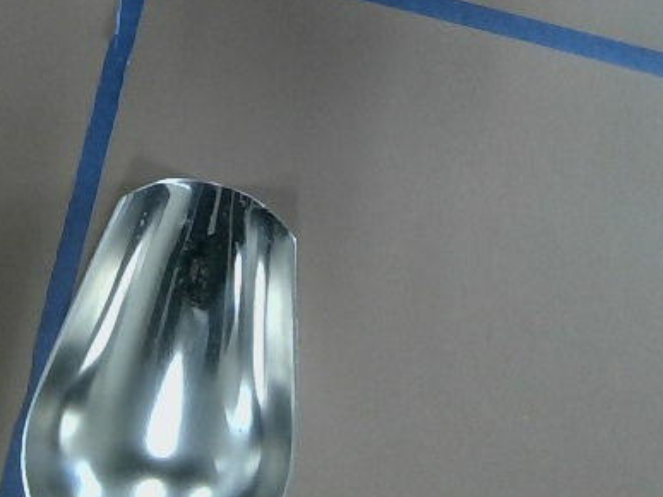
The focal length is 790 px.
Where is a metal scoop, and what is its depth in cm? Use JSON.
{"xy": [158, 436], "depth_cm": 29.7}
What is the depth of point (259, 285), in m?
0.312
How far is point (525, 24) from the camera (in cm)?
33.3
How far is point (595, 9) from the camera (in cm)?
33.6
